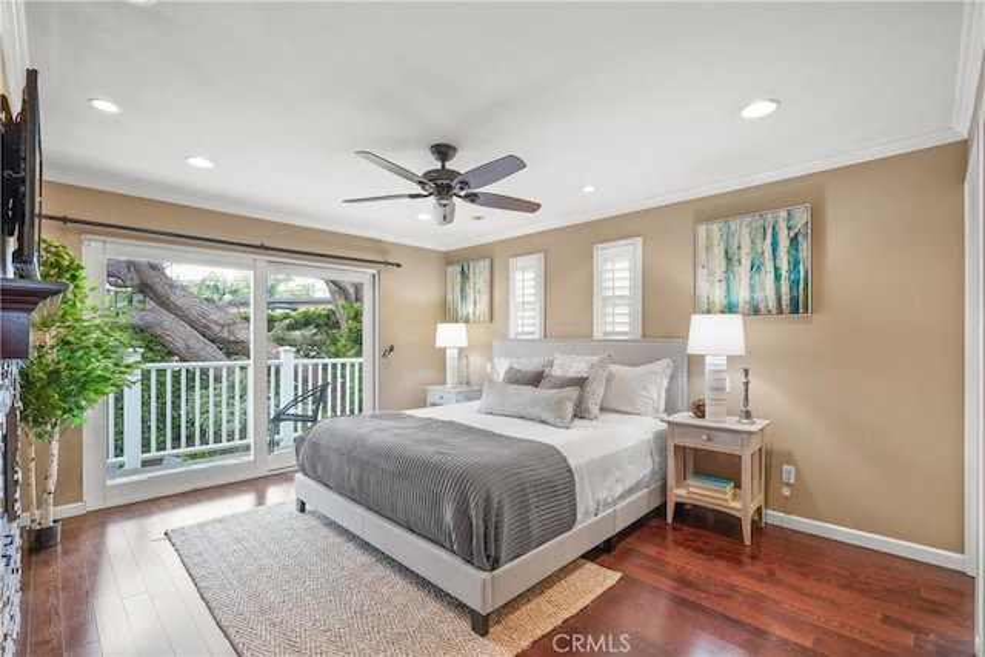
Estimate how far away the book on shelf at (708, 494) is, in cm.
314.3
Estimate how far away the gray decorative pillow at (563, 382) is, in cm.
355.5
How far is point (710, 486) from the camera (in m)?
3.164
